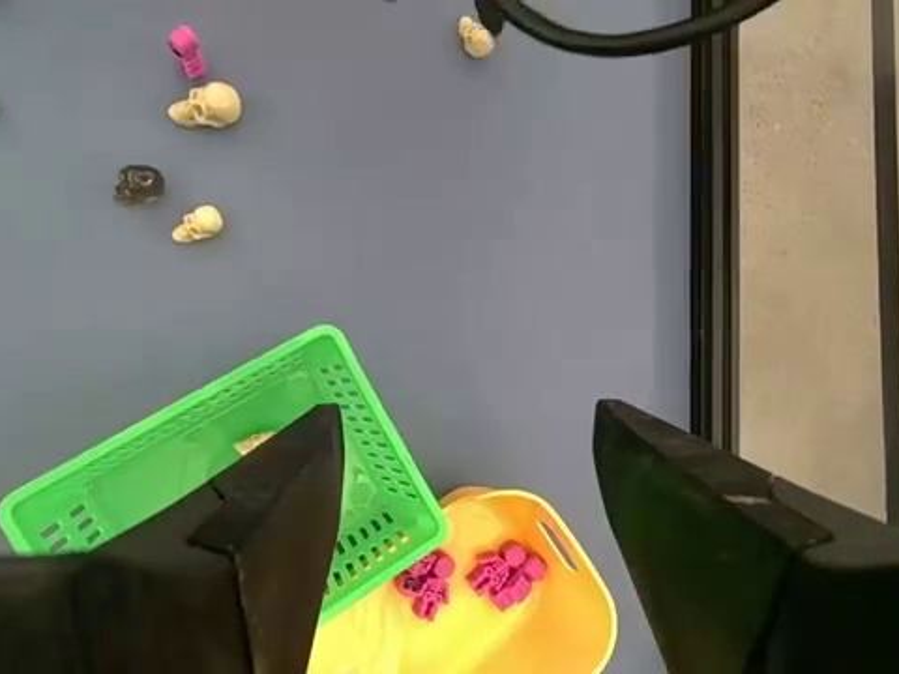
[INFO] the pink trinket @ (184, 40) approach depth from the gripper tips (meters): 0.212
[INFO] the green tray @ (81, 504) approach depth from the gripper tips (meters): 0.138
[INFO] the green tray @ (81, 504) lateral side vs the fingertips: left
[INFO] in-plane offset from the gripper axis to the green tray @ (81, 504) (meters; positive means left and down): (+0.161, +0.116)
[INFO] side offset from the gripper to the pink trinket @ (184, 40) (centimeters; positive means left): +11.4
